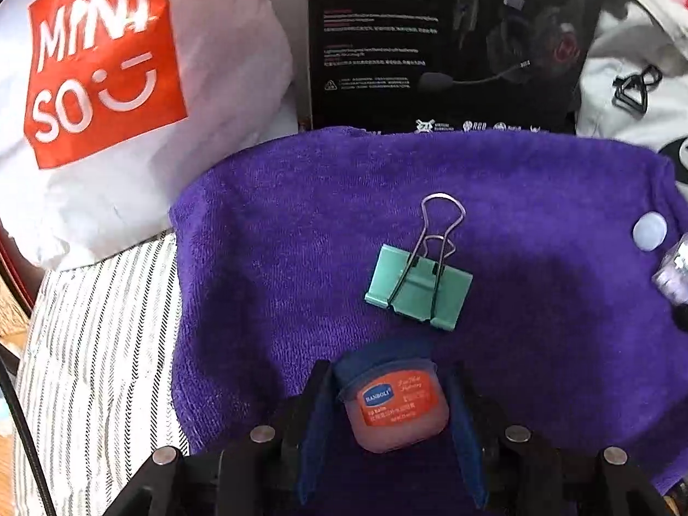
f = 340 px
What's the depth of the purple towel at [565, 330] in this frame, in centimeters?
14.7 centimeters
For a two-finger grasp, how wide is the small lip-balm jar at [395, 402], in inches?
1.3 inches
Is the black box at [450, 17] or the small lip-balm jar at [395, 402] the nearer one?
the small lip-balm jar
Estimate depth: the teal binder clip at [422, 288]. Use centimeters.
14.1 centimeters
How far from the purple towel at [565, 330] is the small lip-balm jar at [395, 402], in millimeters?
97 millimeters
